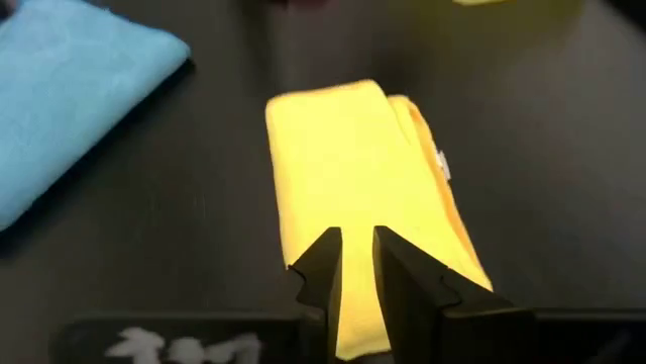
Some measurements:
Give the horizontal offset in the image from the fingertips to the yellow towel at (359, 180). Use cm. Approximately 1.1 cm to the right.
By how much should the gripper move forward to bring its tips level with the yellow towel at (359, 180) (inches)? The yellow towel at (359, 180) is 3.9 in ahead.
